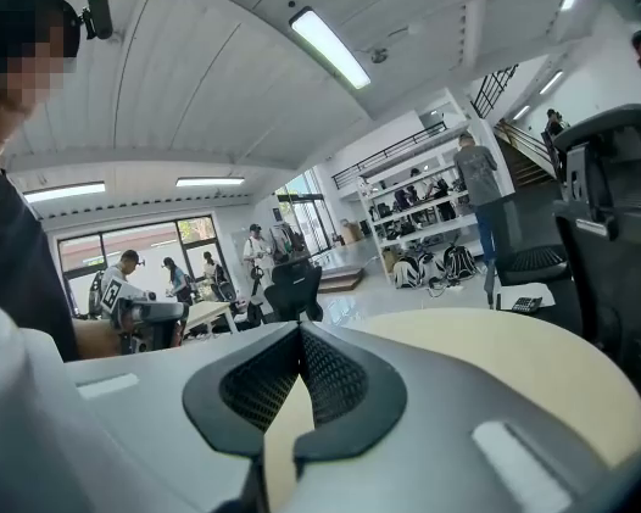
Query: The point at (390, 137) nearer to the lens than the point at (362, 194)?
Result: no
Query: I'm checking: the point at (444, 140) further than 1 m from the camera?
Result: yes
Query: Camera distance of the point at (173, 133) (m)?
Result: 1.50 m
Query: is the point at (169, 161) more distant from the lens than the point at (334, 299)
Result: no
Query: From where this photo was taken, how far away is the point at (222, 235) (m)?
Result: 4.08 m
